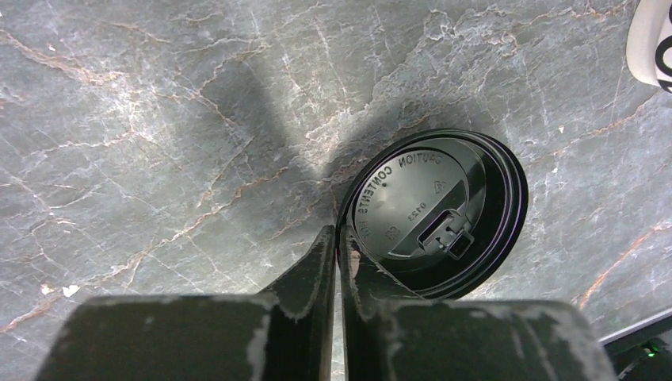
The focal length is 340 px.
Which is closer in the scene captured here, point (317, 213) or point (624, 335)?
point (317, 213)

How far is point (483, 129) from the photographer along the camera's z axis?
15.9 cm

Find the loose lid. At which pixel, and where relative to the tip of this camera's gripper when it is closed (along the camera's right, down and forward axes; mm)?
[432,214], offset (46, -7, 17)

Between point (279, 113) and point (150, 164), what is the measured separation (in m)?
0.050

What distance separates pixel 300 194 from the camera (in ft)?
0.478

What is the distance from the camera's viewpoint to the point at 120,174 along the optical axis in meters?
0.121

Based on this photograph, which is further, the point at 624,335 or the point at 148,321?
the point at 624,335

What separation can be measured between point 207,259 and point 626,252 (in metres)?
0.285

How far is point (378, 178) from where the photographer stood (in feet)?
0.493

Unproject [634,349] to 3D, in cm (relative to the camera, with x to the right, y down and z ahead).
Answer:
(27.0, 14.5, 31.3)

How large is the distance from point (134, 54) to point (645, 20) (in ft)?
0.679

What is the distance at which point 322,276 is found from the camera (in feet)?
0.298

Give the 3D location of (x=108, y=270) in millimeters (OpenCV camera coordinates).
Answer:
(-93, 31, 135)

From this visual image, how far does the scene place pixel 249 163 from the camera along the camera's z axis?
0.436 ft

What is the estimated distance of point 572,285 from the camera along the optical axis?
24.6cm

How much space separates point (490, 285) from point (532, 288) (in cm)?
3.9

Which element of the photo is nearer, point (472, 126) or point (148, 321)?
point (148, 321)

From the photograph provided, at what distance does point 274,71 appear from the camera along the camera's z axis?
12.0 cm
